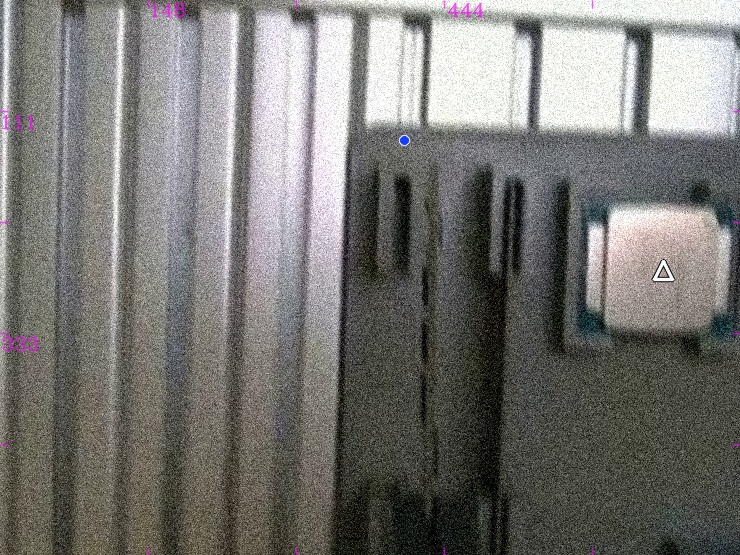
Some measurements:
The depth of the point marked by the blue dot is 27.6 cm.
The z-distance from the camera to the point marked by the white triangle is 26.7 cm.
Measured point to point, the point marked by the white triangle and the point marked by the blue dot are 9.7 cm apart.
